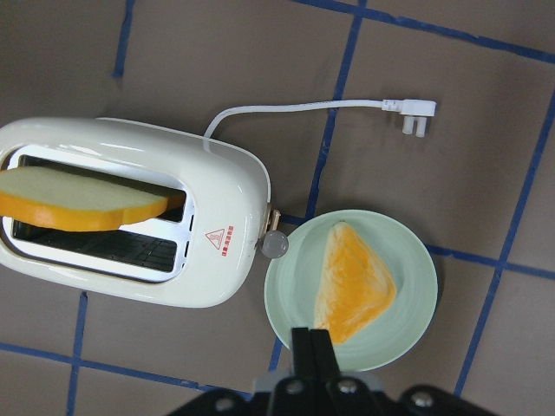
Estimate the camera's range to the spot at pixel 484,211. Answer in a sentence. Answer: Its depth is about 46.9 cm.
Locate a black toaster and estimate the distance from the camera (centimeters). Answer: I don't see the black toaster anywhere in the frame.
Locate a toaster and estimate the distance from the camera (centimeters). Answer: 130,261, 33.2 cm
